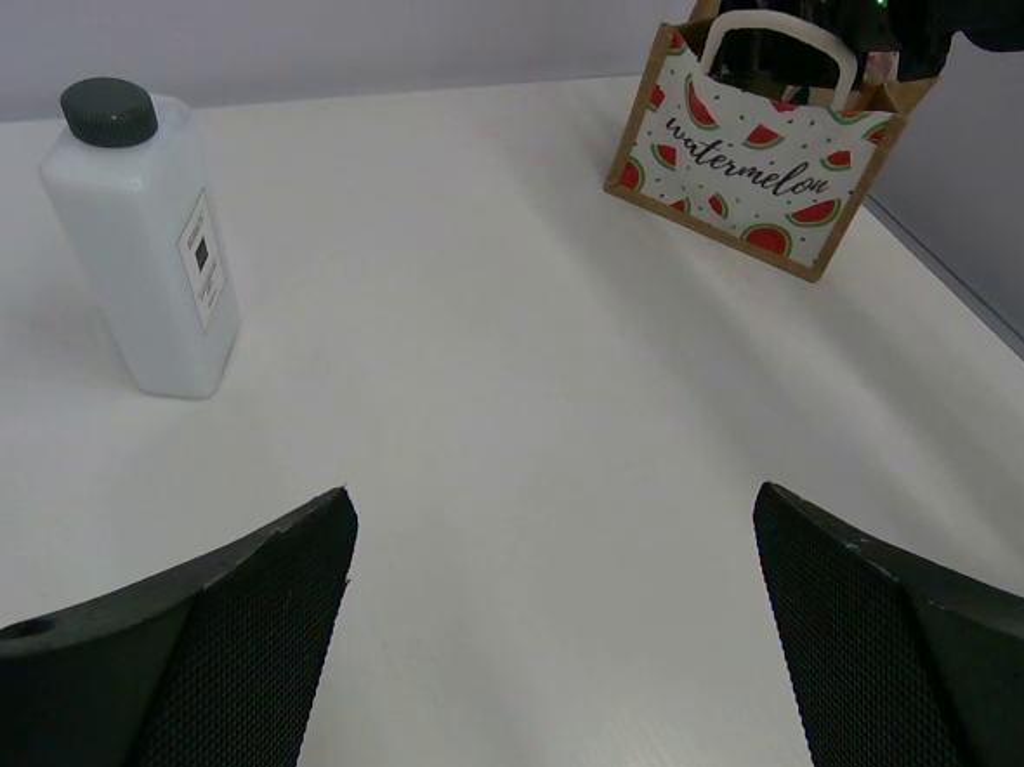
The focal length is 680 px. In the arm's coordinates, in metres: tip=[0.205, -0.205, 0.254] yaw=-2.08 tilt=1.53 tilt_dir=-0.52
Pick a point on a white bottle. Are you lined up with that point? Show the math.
White bottle: pixel (144, 243)
Spot straight below the gripper: (460, 739)
Offset right in the image ~ -0.170 m
Offset up in the image ~ 0.174 m
Image right, in the arm's axes = (cos(yaw), sin(yaw)) = (cos(-2.08), sin(-2.08)) = (-0.487, -0.873)
Image up, in the arm's axes = (-sin(yaw), cos(yaw)) = (0.873, -0.487)
Move = offset right * image right + offset up * image up = -0.170 * (-0.487, -0.873) + 0.174 * (0.873, -0.487) = (0.235, 0.064) m
Goal = tip + move = (0.205, -0.205) + (0.235, 0.064) = (0.440, -0.141) m
Distance to move = sqrt(0.235**2 + 0.064**2) = 0.244 m
Lined up (within 0.02 m)? 0.244 >= 0.02, so no
